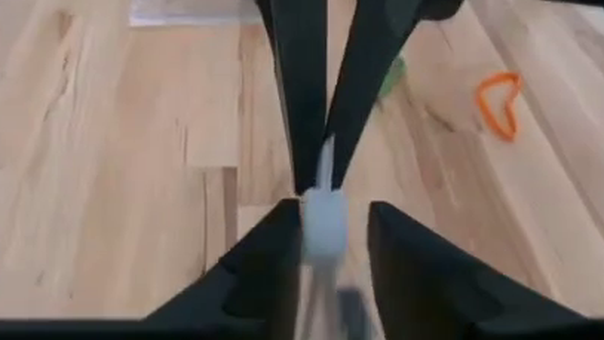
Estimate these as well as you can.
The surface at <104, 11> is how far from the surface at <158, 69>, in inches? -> 3.8 inches
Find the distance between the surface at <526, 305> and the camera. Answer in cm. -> 6.2 centimetres
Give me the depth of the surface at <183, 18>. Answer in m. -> 0.412 metres
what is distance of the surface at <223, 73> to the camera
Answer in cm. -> 37.0 centimetres
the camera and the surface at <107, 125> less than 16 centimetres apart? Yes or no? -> No
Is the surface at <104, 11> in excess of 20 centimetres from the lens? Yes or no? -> Yes
